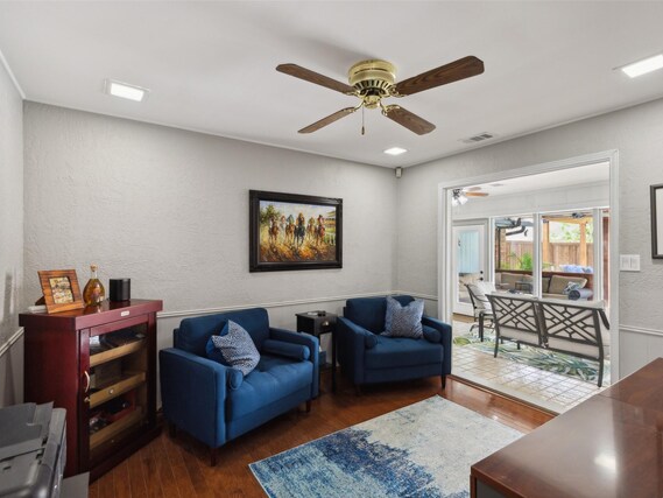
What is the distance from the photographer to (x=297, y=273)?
396 centimetres

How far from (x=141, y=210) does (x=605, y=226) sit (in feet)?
21.8

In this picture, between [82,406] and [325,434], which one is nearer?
[82,406]

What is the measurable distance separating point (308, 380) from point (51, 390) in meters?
1.72

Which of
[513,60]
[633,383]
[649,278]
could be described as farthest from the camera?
[649,278]

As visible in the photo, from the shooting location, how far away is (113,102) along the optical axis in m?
2.66

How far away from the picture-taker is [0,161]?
2069mm

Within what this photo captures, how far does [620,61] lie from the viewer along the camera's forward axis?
2.06 meters

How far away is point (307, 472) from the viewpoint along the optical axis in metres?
2.32

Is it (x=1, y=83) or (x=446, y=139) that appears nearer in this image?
(x=1, y=83)

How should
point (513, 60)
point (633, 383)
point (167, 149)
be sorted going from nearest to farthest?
1. point (633, 383)
2. point (513, 60)
3. point (167, 149)

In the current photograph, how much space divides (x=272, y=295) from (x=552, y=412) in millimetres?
2787

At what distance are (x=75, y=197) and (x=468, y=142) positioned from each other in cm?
352

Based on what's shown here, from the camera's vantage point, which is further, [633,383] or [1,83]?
[1,83]

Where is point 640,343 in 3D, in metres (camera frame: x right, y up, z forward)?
(2.31, -0.70, 2.68)

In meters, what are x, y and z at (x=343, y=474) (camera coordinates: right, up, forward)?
(0.08, -1.43, 2.31)

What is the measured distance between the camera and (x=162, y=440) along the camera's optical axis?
9.03 feet

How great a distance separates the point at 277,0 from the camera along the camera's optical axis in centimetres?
159

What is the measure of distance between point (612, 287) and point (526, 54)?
1939mm

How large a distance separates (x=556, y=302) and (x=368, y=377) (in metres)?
2.26

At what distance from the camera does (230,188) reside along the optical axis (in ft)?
11.4

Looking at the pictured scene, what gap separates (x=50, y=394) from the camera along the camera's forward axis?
7.18ft

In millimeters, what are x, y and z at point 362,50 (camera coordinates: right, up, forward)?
(172, 1074, 1967)
